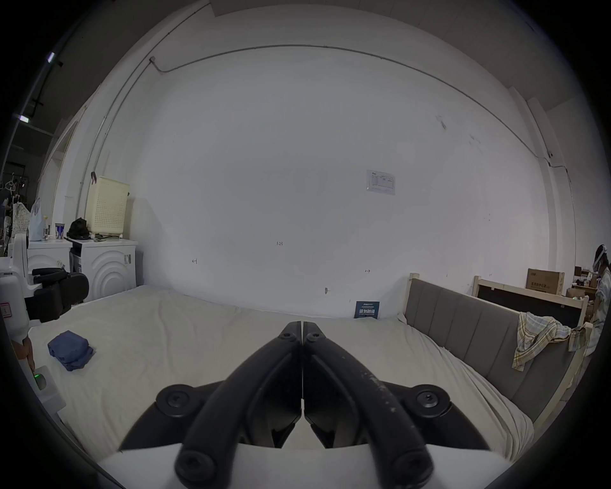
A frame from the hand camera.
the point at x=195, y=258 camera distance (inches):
46.5
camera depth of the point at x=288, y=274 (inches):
46.3
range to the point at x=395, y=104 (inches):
46.3
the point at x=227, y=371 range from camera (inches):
19.1
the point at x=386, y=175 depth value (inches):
46.4
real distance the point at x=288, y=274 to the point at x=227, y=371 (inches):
29.5
